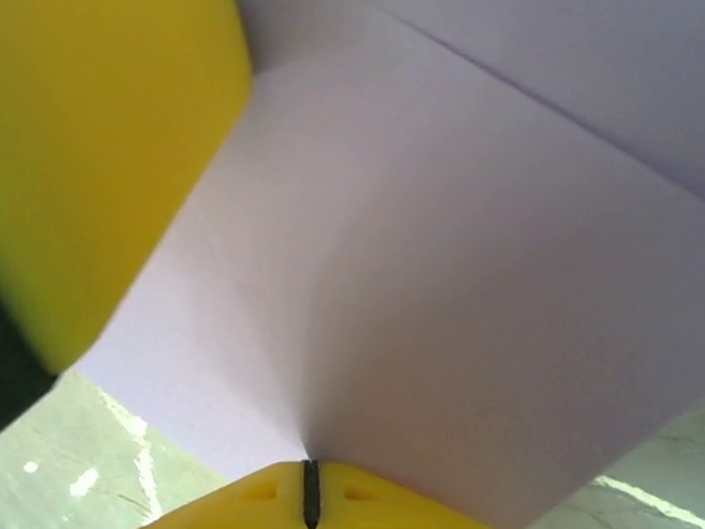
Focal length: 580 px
**Question:** Say how far the paper at (457, 306) is from point (527, 478). I need it in millimeters. Leave out the unit.
**Answer:** 28

**Question:** depth from camera for the paper at (457, 306)
I need it in millimeters. Leave out the unit.
**Answer:** 72

**Question:** Estimate the camera's range to point (616, 423). I need it in millimeters. Leave out the unit.
**Answer:** 70

**Question:** Of point (243, 192) and point (184, 0), which lies nearer to the camera?
**Answer:** point (184, 0)

**Question:** hey which is further back, point (53, 250) or point (488, 304)
**Answer:** point (488, 304)

**Question:** Between point (527, 478) and point (156, 446), how much farther out is the latter (millimeters)? Leave out the unit.
**Answer:** 44

**Question:** For the log: distance between point (243, 192) and point (156, 446) (millimeters)? Leave out the unit.
**Answer:** 75

**Question:** How far from point (184, 0) is point (53, 250) (millimeters)? Leave out the unit.
**Answer:** 27

